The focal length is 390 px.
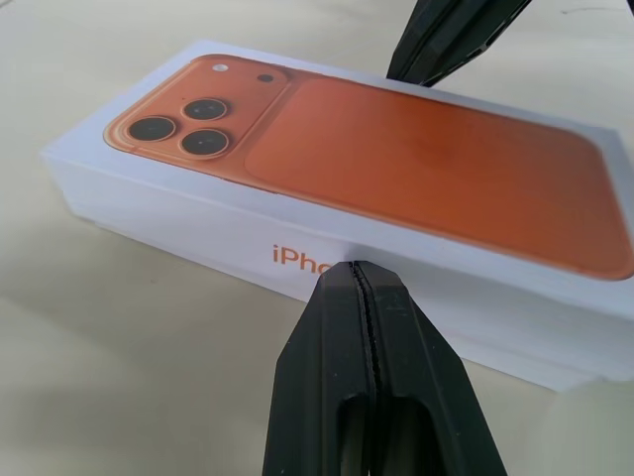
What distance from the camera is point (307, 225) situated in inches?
3.76

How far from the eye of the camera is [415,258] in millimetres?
92

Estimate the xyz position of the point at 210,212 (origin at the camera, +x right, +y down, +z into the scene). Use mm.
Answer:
(-28, -7, 104)

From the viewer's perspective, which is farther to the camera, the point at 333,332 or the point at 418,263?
the point at 418,263

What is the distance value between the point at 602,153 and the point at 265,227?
0.117 metres

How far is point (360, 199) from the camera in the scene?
10.0 cm

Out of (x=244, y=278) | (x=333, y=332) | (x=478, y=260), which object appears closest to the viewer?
(x=333, y=332)

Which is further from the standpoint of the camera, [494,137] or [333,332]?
[494,137]

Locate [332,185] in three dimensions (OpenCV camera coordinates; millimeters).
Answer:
(4, -14, 103)

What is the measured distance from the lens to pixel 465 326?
105mm

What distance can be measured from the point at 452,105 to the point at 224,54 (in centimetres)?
9.3

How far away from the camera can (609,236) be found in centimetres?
9.9

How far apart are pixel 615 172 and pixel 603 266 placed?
0.050 metres

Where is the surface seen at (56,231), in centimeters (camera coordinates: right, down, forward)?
(-9.2, -0.3, 13.7)

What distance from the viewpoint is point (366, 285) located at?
7.9cm

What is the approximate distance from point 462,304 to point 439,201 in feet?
0.089

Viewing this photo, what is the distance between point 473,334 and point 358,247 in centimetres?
4.3

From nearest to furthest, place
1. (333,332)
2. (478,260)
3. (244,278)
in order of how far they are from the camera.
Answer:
(333,332) < (478,260) < (244,278)

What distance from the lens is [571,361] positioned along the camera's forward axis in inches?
4.04

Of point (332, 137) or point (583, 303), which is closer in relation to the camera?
point (583, 303)

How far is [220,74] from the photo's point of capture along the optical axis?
0.148m

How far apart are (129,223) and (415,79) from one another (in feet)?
0.391

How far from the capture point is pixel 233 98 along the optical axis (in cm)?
13.6
